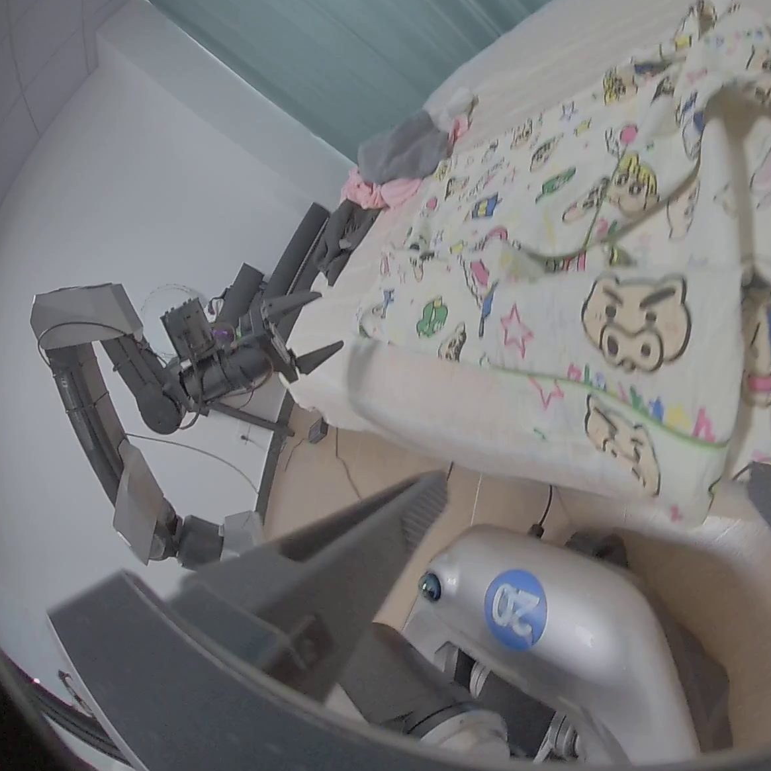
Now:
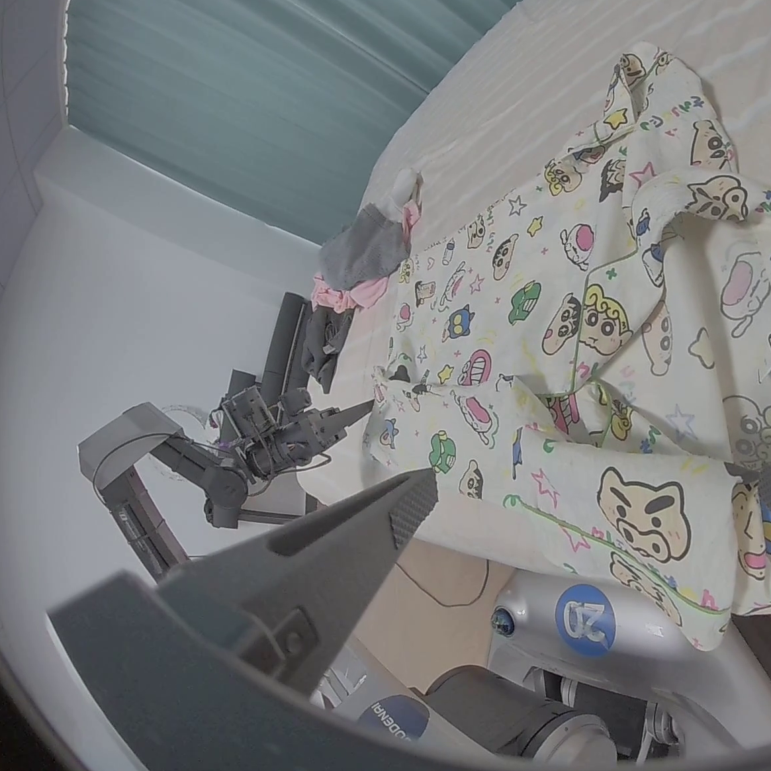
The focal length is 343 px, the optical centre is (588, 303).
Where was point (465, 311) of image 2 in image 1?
[493, 198]
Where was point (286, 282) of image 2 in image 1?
[316, 193]
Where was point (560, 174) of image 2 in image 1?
[618, 83]
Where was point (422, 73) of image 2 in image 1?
[500, 17]
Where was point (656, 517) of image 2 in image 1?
[651, 312]
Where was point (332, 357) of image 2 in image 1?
[346, 252]
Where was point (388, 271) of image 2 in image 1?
[424, 173]
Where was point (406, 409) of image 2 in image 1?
[407, 280]
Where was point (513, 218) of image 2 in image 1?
[562, 121]
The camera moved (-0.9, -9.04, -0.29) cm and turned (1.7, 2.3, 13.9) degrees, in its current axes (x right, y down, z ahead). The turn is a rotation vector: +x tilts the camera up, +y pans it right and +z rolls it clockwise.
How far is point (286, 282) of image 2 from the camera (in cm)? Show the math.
Match in image 1: (316, 193)
Lens distortion: too large to triangulate
Depth ≈ 200.3 cm
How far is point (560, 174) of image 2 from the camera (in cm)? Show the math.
Match in image 1: (618, 83)
Lens distortion: too large to triangulate
Depth ≈ 33.0 cm
